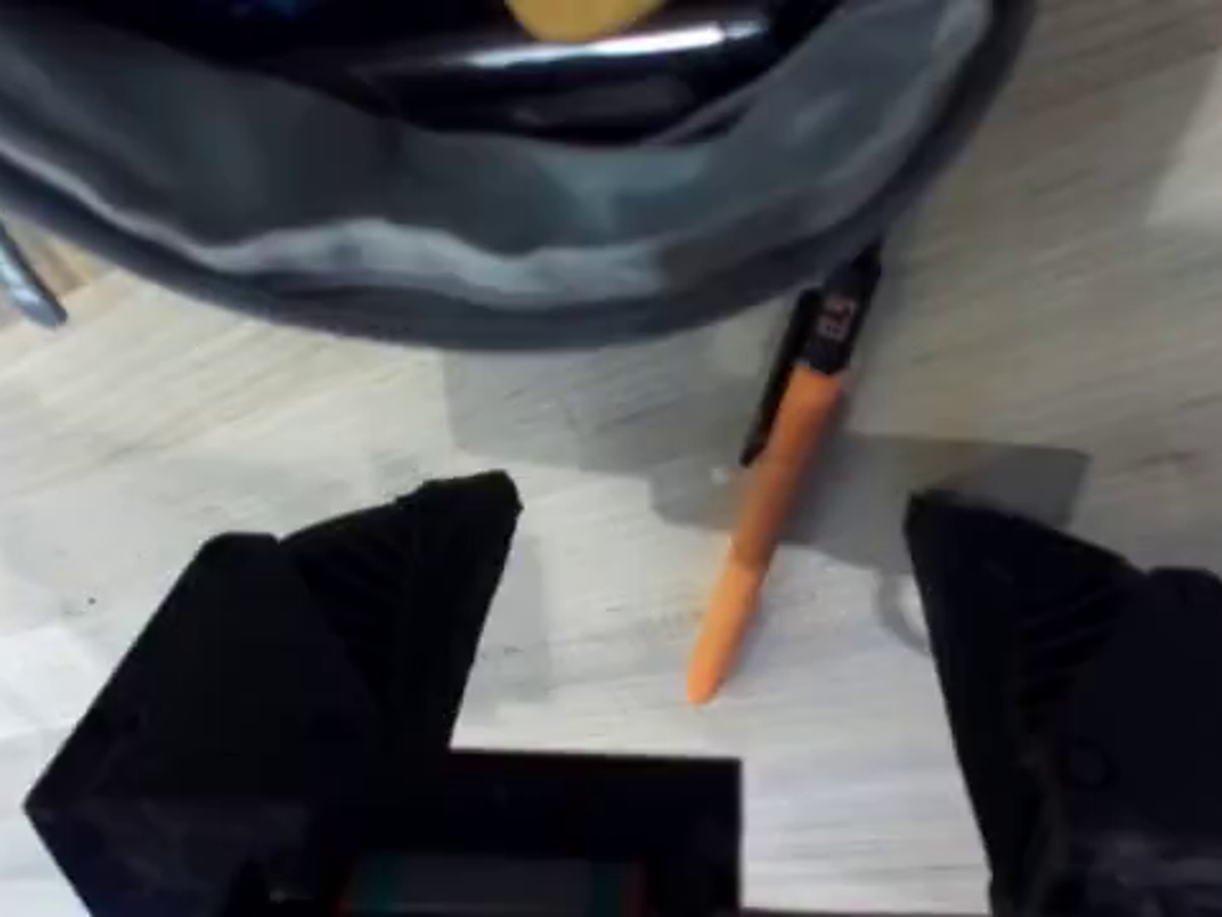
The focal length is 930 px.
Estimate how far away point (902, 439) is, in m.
0.196
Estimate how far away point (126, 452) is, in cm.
25.7
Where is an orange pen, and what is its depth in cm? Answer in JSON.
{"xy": [826, 322], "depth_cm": 17.5}
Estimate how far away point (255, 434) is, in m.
0.241
